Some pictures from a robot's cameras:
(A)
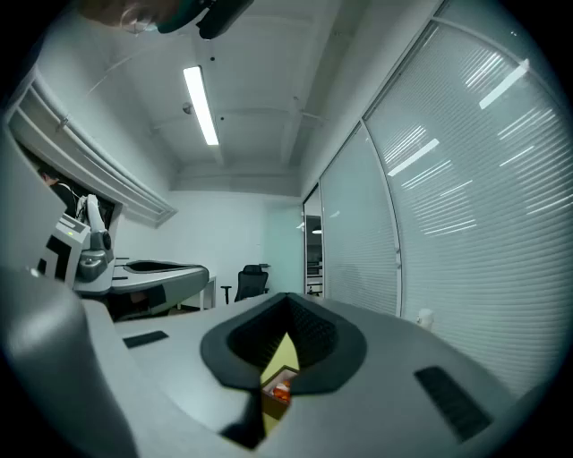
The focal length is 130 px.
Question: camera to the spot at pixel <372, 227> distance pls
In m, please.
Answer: 0.98 m

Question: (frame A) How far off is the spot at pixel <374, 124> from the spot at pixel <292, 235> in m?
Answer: 2.28 m

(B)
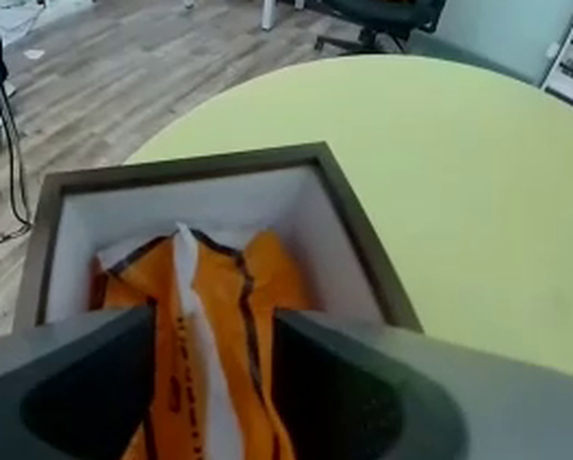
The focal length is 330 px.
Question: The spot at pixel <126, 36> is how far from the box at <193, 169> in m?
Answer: 2.10 m

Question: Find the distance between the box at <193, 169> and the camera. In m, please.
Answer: 0.14 m

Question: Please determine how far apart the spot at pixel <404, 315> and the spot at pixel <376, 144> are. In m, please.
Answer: 0.23 m

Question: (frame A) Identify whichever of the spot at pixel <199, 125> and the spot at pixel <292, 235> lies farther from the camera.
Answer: the spot at pixel <292, 235>

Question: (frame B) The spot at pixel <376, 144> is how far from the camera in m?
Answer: 0.32 m

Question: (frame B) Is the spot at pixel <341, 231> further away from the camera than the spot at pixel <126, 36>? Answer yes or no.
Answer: no

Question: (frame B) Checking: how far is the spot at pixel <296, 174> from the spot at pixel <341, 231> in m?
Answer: 0.04 m

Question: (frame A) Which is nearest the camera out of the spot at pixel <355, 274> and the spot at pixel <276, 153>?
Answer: the spot at pixel <355, 274>

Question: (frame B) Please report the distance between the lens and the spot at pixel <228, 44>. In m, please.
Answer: 1.68 m

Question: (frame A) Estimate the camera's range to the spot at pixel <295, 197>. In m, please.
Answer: 3.00 m

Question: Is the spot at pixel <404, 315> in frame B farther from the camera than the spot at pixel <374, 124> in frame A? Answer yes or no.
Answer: no

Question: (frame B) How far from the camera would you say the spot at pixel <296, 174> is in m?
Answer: 0.16 m

